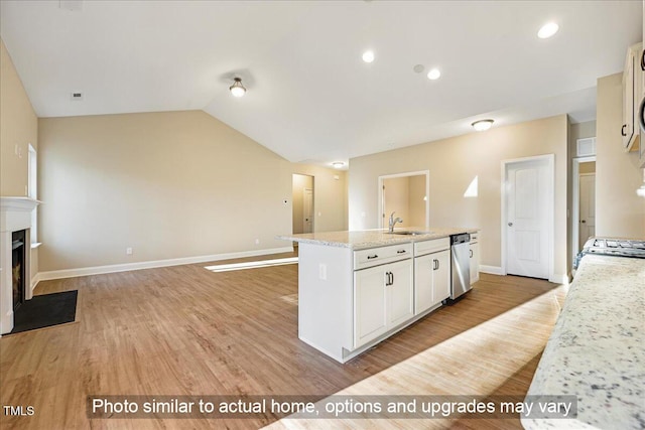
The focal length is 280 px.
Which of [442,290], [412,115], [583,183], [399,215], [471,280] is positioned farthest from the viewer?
[399,215]

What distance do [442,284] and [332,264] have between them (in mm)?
1708

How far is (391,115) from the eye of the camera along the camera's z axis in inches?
189

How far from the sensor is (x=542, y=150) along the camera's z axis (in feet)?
14.9

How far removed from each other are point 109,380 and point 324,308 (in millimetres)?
1627

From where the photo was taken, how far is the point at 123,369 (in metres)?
2.16

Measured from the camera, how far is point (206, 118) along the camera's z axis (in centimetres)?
661

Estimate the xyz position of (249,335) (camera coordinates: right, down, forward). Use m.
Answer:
(-0.70, 1.15, 2.70)

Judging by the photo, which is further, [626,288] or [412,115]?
[412,115]

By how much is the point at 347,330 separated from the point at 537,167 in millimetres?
4559

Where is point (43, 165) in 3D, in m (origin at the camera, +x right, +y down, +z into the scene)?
(-4.79, -0.85, 4.86)

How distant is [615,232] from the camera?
298cm

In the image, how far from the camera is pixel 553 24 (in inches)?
110

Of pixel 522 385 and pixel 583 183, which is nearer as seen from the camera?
pixel 522 385

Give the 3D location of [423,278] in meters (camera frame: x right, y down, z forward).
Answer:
(1.05, 0.66, 2.94)

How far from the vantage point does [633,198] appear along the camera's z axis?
113 inches

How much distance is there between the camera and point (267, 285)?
14.7ft

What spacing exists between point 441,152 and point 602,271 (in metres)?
4.92

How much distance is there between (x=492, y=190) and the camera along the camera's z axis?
5.09 metres

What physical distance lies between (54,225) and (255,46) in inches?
183

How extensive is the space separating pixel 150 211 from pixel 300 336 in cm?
488

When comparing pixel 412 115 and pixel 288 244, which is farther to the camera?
pixel 288 244

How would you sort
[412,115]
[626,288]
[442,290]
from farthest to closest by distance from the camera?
[412,115]
[442,290]
[626,288]
